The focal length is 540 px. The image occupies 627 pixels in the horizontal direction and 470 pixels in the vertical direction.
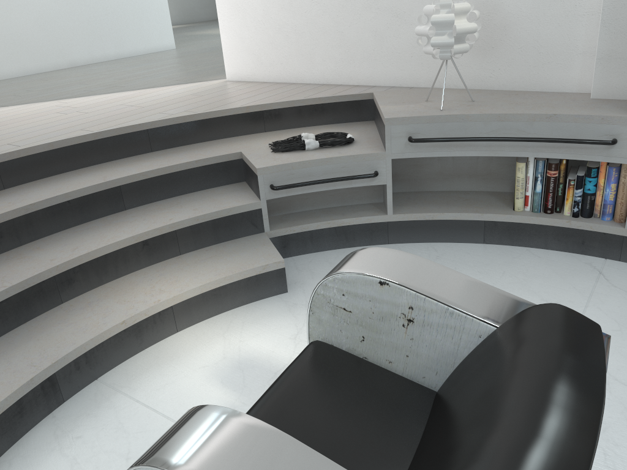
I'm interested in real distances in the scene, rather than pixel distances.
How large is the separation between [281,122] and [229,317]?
139 centimetres

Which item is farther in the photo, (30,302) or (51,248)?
(51,248)

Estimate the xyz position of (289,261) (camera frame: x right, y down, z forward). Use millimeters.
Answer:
(-128, 223, 2861)

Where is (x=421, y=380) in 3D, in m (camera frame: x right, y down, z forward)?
(0.28, 0.41, 1.38)

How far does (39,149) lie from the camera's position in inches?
108

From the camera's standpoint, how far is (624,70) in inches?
102

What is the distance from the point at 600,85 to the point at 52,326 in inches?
107

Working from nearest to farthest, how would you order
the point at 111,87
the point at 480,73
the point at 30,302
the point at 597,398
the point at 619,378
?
the point at 597,398
the point at 619,378
the point at 30,302
the point at 480,73
the point at 111,87

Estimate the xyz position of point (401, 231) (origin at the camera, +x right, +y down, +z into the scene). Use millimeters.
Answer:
(475, 69, 2916)

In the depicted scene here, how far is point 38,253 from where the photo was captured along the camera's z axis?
7.76 feet

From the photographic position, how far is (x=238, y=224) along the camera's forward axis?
2.73m

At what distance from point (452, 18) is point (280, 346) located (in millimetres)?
1691

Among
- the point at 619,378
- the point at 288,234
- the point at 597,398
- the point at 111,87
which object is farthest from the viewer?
the point at 111,87

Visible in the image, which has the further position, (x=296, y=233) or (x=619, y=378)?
(x=296, y=233)

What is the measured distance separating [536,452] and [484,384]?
0.23 meters

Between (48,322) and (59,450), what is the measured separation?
1.88ft

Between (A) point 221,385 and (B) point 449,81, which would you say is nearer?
(A) point 221,385

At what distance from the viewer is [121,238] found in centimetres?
244

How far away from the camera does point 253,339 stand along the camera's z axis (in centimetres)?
225

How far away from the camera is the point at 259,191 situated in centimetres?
272

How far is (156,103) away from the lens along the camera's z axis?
358 cm

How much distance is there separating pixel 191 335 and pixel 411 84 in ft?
6.70

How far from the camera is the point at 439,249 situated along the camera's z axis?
2846 millimetres
